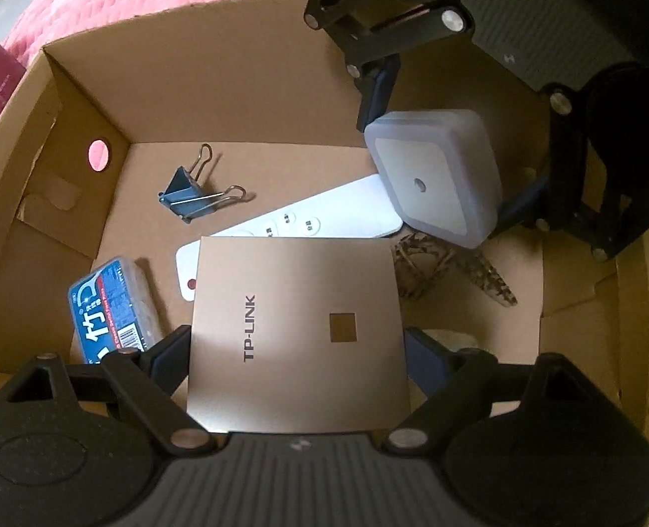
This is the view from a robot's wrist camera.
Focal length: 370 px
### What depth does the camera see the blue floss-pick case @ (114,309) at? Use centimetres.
20.1 cm from the camera.

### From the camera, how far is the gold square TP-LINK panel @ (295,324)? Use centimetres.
Estimated at 14.4 cm.

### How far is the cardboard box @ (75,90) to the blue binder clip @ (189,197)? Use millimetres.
I get 119 mm.

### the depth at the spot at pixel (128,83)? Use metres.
It's roughly 0.198 m from the lens.

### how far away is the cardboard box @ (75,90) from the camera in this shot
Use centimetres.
19.5 cm or so.

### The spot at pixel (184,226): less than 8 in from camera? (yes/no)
no

